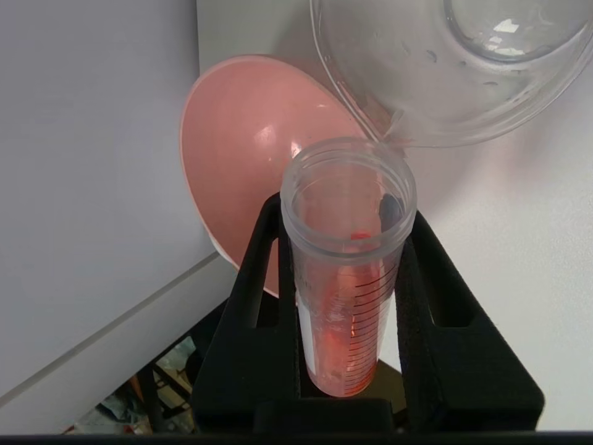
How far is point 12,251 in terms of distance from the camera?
261 millimetres

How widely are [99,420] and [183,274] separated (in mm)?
775

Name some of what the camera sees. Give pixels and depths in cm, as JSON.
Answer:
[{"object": "container", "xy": [459, 75], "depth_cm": 20.5}, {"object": "pink bowl", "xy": [238, 161], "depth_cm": 27.4}]

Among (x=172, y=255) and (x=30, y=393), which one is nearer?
(x=30, y=393)

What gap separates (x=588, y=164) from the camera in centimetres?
18.9

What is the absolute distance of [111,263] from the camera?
1.097 ft

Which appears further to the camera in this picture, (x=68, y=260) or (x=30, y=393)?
(x=30, y=393)

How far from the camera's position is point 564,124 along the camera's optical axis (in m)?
0.19

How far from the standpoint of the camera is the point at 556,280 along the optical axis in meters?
0.23

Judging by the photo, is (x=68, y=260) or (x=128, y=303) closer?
(x=68, y=260)

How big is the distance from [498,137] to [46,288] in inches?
12.49

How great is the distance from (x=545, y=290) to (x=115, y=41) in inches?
12.11

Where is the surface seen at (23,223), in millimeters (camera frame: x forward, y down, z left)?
(259, 1, 175)

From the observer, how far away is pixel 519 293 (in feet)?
0.80

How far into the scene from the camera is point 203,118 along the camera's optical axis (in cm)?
24.3

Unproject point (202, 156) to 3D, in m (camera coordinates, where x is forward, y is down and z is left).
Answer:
(0.259, -0.043, 0.061)

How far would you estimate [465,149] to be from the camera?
0.735 feet

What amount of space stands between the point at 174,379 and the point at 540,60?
160.0 cm
